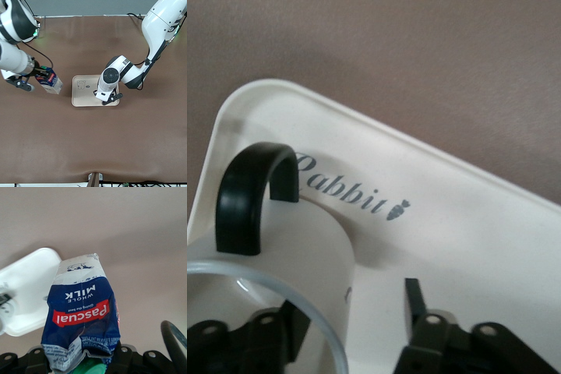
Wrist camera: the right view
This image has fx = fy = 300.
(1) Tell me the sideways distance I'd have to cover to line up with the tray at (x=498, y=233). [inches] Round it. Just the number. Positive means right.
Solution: +3
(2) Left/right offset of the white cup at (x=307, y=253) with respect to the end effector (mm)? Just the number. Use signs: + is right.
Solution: -18
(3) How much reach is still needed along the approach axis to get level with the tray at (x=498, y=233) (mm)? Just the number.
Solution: 25
